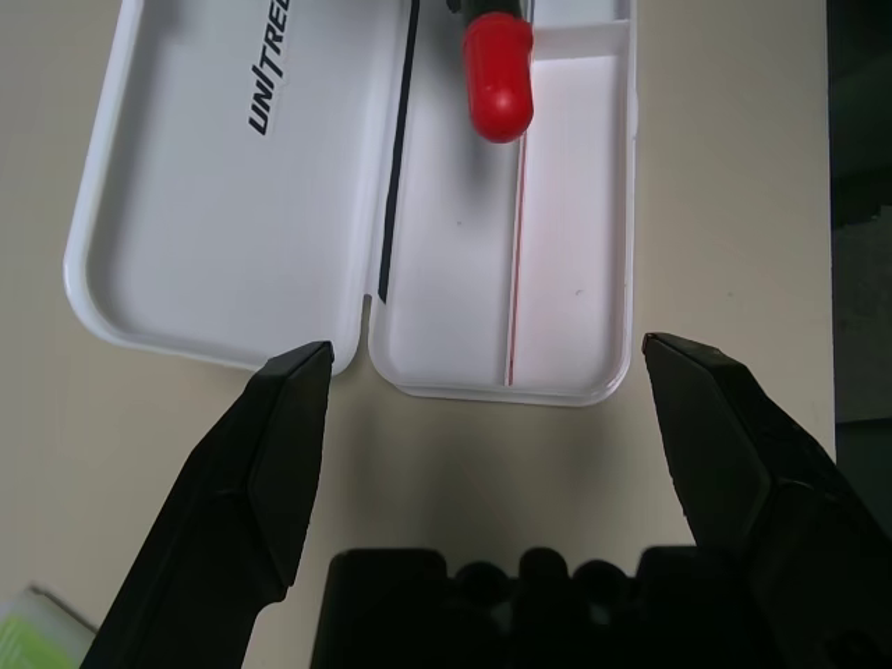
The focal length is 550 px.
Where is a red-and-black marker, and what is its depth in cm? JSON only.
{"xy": [496, 48], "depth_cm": 13.4}
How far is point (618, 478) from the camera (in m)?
0.170
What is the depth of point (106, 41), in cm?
25.0
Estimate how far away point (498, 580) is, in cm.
6.2
